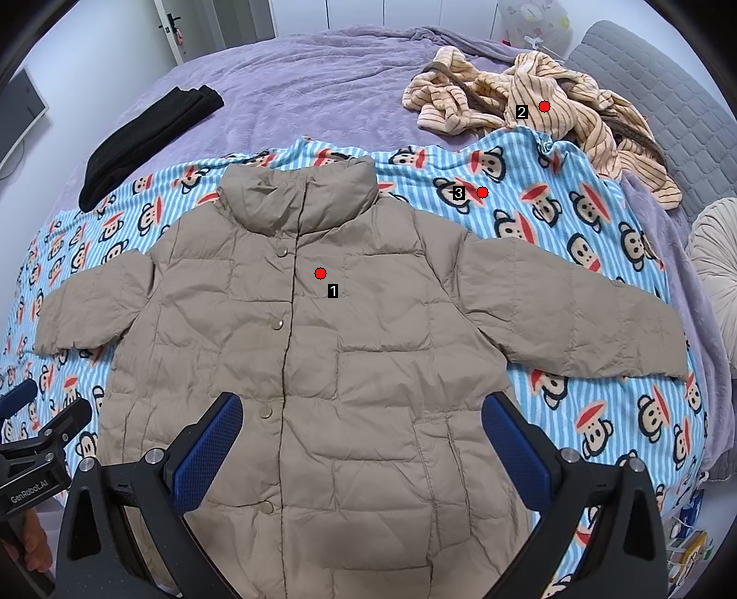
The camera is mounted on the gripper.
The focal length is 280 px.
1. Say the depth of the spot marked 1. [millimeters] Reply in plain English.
About 357 millimeters from the camera.
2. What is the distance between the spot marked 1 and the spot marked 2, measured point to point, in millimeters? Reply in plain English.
It comes to 497 millimeters.
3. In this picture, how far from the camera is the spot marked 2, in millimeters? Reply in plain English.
Somewhere near 319 millimeters.
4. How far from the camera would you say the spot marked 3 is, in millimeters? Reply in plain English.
Roughly 388 millimeters from the viewpoint.
